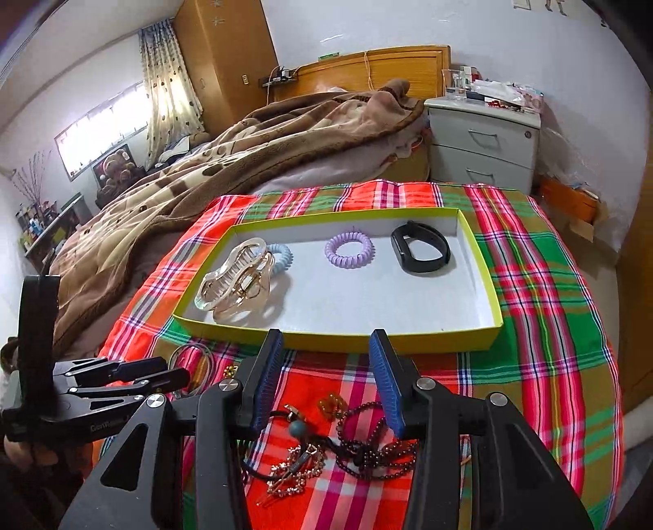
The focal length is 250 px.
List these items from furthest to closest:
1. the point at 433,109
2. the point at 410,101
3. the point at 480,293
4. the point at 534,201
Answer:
the point at 410,101 → the point at 433,109 → the point at 534,201 → the point at 480,293

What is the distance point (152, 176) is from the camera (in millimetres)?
1178

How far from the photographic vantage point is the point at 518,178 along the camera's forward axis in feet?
1.902

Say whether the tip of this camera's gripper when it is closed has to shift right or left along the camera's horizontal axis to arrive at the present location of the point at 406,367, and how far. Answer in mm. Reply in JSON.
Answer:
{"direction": "right", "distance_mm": 29}

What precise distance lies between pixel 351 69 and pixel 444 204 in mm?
1369

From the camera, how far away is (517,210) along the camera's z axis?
264mm

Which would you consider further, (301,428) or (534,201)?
(534,201)

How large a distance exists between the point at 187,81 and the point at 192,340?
8.721ft

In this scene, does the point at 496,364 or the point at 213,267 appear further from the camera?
the point at 213,267

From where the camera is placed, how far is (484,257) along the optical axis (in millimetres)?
226

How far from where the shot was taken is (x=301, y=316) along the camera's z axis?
218 millimetres

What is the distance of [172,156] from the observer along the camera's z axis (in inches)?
71.68

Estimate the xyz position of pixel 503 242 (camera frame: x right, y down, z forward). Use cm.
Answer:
(19.9, -3.5, 22.7)

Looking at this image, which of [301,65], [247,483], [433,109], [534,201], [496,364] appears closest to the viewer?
[247,483]

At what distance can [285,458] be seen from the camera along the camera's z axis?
5.30 inches

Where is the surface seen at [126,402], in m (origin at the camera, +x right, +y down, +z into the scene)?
(-0.122, 0.079, 0.103)

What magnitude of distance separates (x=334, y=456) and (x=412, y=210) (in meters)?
0.237

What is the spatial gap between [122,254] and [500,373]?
814 mm

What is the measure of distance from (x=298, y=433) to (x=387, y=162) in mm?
756

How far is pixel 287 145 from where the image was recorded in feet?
1.942

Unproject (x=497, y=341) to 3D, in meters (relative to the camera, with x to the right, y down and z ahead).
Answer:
(0.135, 0.053, 0.158)

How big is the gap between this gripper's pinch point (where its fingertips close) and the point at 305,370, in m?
0.066

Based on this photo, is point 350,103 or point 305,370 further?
point 350,103

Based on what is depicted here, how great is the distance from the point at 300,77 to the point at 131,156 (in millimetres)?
1675

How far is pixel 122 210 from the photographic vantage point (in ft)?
3.008

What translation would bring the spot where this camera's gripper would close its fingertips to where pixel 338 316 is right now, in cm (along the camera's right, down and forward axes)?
(1.1, 0.0, 8.1)

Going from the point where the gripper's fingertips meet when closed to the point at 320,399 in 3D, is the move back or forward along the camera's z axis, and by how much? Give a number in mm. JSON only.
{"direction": "forward", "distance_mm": 33}
